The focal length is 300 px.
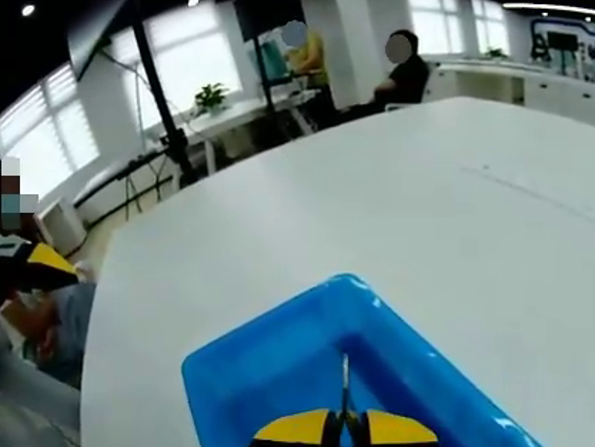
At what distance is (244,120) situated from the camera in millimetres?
1967

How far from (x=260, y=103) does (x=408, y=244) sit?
2.254 metres

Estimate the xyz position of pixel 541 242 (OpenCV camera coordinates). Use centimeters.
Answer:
(23.8, 1.0, 22.6)

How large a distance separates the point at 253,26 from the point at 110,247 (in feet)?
5.224

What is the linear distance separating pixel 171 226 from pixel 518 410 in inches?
20.86

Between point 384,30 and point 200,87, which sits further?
point 200,87

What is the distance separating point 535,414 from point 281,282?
0.240 meters

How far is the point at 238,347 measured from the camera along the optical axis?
0.559 ft

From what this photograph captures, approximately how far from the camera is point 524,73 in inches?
70.43

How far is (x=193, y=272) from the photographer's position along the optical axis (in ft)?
1.144

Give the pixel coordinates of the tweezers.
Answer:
(346, 366)

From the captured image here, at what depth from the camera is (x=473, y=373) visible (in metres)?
0.150

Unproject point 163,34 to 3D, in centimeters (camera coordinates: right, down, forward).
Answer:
(-186.1, -253.2, 315.7)

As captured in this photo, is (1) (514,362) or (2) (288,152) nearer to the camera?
(1) (514,362)

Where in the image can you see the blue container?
[256, 372]

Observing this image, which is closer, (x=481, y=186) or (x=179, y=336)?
(x=179, y=336)

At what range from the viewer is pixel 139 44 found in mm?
696

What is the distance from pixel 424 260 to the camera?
0.255 m

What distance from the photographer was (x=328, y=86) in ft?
8.247
